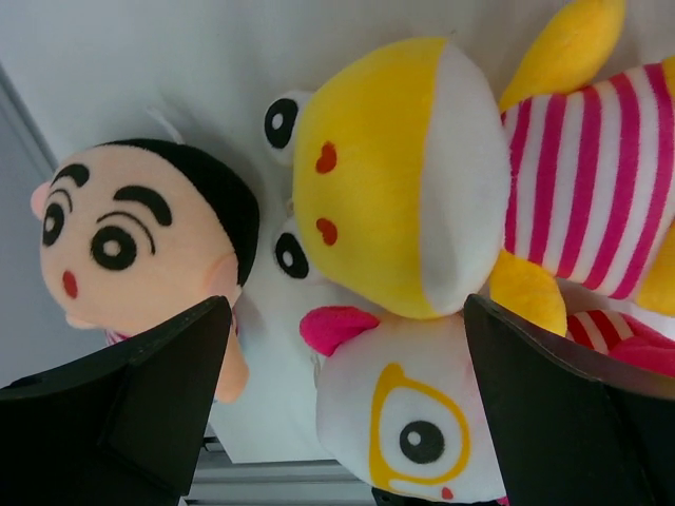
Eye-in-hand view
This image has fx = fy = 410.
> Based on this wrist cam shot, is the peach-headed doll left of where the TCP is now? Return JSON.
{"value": true}
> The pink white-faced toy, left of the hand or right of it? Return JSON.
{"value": "right"}
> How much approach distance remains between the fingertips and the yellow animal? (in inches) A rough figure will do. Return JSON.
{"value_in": 1}
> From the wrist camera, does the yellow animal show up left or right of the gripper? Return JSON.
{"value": "right"}
